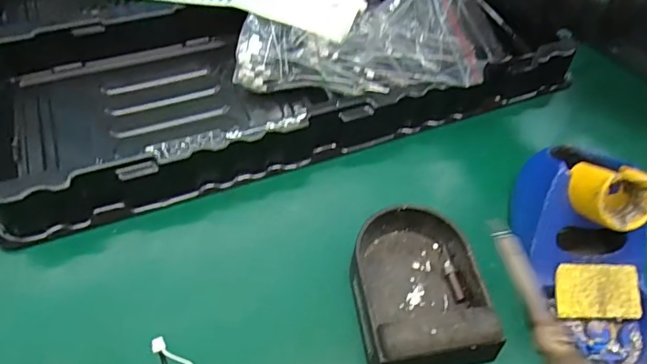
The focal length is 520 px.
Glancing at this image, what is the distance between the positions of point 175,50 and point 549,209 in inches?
13.79

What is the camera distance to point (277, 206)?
386 mm

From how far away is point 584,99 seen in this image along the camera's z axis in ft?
1.551

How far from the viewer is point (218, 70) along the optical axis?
46.5 cm

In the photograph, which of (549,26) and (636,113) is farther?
(636,113)

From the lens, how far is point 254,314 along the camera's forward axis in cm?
33.5

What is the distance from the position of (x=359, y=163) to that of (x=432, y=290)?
12.4 centimetres

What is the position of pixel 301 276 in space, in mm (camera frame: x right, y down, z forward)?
(-15, 64, 355)

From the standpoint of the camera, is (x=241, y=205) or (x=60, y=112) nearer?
(x=241, y=205)

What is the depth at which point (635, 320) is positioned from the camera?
1.044ft

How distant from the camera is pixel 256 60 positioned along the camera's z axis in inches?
16.68

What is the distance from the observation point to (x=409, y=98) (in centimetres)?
40.2

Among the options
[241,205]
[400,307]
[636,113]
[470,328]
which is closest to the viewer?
[470,328]

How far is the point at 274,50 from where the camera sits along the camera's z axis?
16.86 inches

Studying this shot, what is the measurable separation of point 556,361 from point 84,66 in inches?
17.00

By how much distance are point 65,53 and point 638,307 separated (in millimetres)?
466

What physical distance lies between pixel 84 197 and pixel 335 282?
0.585 feet

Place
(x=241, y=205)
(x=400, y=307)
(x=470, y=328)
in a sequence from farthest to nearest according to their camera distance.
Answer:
(x=241, y=205)
(x=400, y=307)
(x=470, y=328)

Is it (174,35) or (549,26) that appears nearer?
(549,26)

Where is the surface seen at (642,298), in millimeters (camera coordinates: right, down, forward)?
(203, 74, 317)

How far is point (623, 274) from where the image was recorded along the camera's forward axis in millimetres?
319

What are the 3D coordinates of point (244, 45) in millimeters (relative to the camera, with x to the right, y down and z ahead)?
(-64, -113, 426)

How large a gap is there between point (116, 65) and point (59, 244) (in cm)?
18.0
